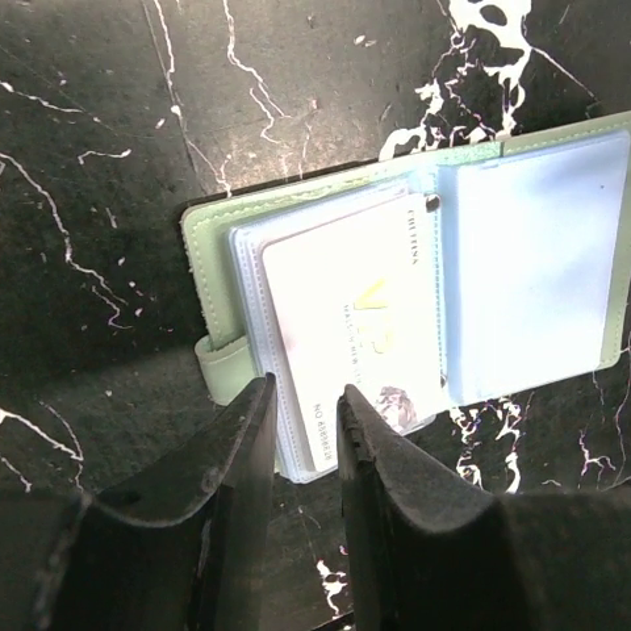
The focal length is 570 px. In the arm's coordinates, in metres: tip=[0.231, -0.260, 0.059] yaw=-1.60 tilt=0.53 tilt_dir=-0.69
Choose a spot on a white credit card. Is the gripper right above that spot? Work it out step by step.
White credit card: pixel (351, 270)
Going straight down, the gripper lands at: (272, 340)
Offset right in the picture ≈ 0.026 m
Offset up in the picture ≈ 0.019 m
Picture right, in the arm's axes = (cos(yaw), sin(yaw)) = (cos(-1.60), sin(-1.60)) = (-0.029, -1.000)
Picture up, in the arm's axes = (-sin(yaw), cos(yaw)) = (1.000, -0.029)
Move = offset right × picture right + offset up × picture up = 0.026 × (-0.029, -1.000) + 0.019 × (1.000, -0.029) = (0.018, -0.027) m
New position = tip + move = (0.231, -0.260) + (0.018, -0.027) = (0.249, -0.287) m
Length of the move = √(0.018² + (-0.027)²) = 0.032 m
Lined up (within 0.02 m)? 0.032 ≥ 0.02, so no
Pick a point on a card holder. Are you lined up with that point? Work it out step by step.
Card holder: pixel (540, 191)
Going straight down, the gripper lands at: (272, 340)
Offset right in the picture ≈ 0.092 m
Offset up in the picture ≈ 0.039 m
Picture right, in the arm's axes = (cos(yaw), sin(yaw)) = (cos(-1.60), sin(-1.60)) = (-0.029, -1.000)
Picture up, in the arm's axes = (-sin(yaw), cos(yaw)) = (1.000, -0.029)
Move = offset right × picture right + offset up × picture up = 0.092 × (-0.029, -1.000) + 0.039 × (1.000, -0.029) = (0.036, -0.093) m
New position = tip + move = (0.231, -0.260) + (0.036, -0.093) = (0.267, -0.353) m
Length of the move = √(0.036² + (-0.093)²) = 0.100 m
Lined up (within 0.02 m)? 0.100 ≥ 0.02, so no
